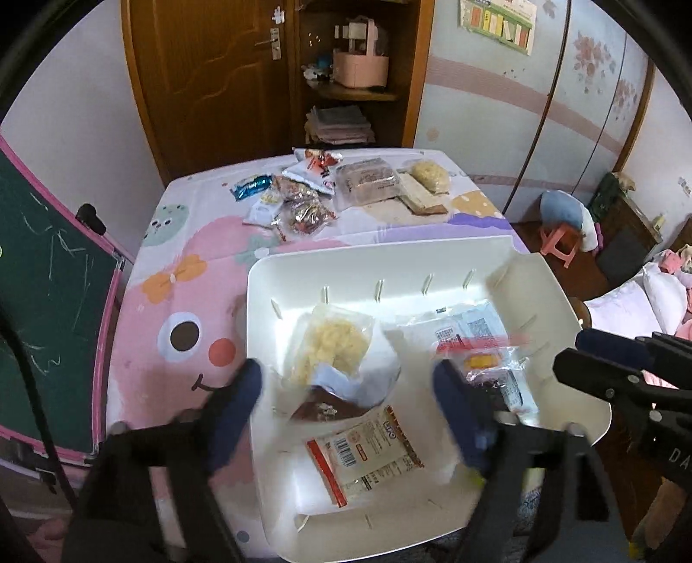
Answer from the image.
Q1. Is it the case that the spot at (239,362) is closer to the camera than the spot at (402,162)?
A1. yes

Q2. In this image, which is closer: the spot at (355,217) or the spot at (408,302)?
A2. spot at (408,302)

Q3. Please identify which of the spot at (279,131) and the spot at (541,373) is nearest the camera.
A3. spot at (541,373)

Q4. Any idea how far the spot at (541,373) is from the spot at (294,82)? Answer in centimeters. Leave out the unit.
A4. 153.4

